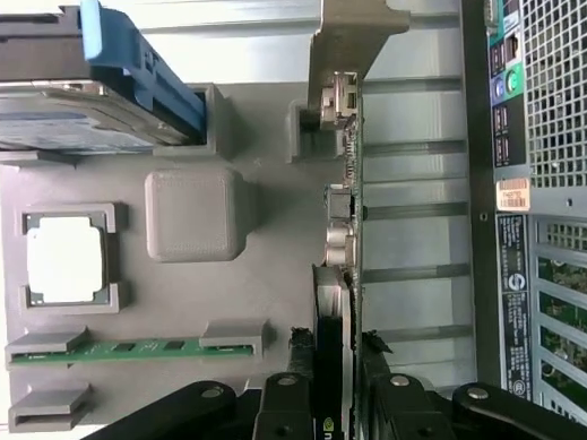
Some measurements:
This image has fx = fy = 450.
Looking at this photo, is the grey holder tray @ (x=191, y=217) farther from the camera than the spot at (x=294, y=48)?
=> no
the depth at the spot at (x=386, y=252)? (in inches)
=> Its depth is about 11.2 inches.
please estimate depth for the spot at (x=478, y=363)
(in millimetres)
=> I'd estimate 271 millimetres.
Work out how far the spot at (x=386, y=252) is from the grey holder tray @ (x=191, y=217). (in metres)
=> They're about 0.174 metres apart.
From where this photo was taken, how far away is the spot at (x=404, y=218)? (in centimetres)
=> Close to 28.2 centimetres.
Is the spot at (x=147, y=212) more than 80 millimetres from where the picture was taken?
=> yes
